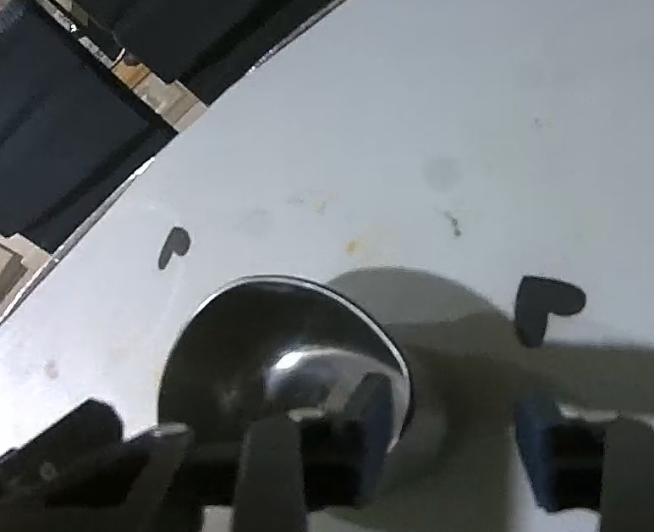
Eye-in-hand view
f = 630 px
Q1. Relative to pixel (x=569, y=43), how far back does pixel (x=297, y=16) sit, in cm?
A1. About 52.6 cm

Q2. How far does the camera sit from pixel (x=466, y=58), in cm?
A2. About 24.2 cm

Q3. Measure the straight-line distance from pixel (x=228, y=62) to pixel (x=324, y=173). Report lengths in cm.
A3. About 54.8 cm

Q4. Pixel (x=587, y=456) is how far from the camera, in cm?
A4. About 7.3 cm

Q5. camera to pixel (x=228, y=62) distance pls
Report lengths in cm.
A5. About 75.2 cm

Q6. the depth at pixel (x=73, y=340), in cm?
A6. About 33.7 cm

